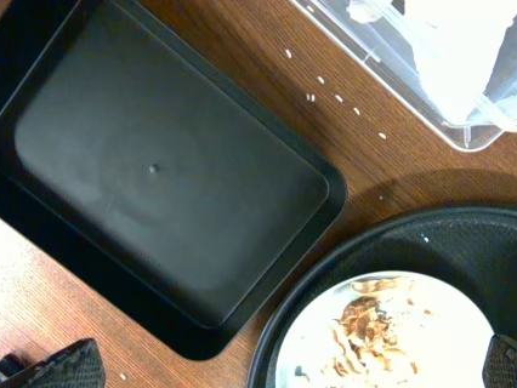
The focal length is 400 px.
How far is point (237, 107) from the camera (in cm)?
31.8
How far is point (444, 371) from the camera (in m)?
0.34
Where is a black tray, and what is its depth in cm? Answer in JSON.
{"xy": [97, 135], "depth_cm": 32.2}
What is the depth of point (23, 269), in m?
0.34
